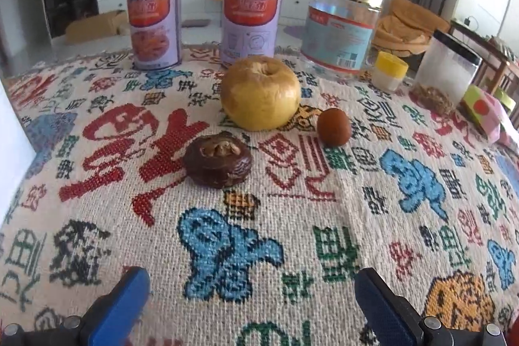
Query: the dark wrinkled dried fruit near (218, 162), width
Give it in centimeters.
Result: About 4.4 cm, judging by the image.
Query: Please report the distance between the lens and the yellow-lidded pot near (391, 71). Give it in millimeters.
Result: Estimated at 262 mm.
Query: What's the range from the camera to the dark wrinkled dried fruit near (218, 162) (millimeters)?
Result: It's about 152 mm away.
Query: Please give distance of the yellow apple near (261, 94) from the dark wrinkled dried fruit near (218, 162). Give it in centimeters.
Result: Just about 5.9 cm.
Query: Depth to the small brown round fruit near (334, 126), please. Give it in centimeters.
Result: 18.2 cm or so.
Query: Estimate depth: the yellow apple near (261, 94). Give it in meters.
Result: I'd say 0.165 m.
